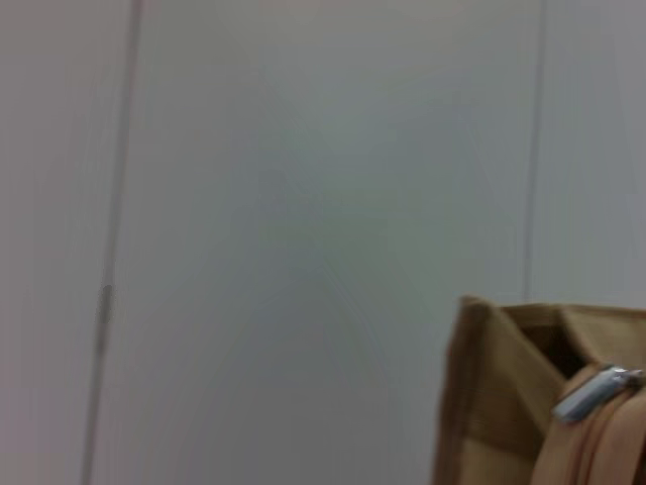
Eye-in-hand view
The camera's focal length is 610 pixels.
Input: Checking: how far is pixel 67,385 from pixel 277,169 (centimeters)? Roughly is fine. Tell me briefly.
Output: Pixel 67,385 and pixel 277,169 sit about 20 centimeters from each other.
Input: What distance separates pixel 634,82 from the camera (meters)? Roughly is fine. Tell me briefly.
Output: Seen from the camera, pixel 634,82 lies at a depth of 0.72 meters.
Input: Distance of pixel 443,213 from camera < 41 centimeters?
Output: No
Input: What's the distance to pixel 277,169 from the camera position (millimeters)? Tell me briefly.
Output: The camera is separated from pixel 277,169 by 459 millimeters.
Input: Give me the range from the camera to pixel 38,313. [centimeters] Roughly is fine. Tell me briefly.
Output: The z-distance from the camera to pixel 38,313 is 38 centimeters.
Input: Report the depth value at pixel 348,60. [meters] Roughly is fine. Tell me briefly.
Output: Pixel 348,60 sits 0.49 meters from the camera.
